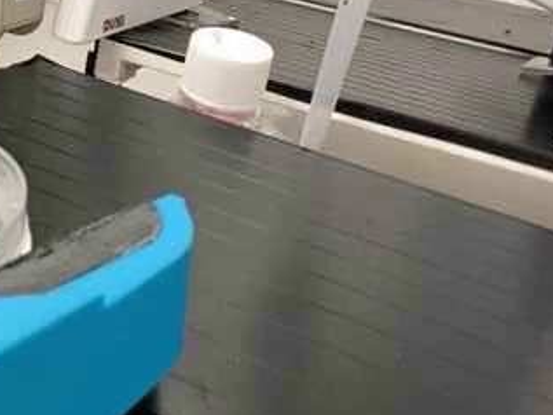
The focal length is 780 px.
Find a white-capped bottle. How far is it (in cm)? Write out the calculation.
Location: (227, 68)
Endpoints: (212, 115), (237, 30)
Apparent span = √((237 − 212)² + (115 − 30)²) = 89 px
Real span ≈ 4.1 cm
Depth = focal length × real span ÷ apparent span = 780 × 4.1 ÷ 89 = 35.9 cm
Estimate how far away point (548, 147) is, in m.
0.398
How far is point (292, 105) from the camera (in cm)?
42.0
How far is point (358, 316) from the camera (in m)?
0.221
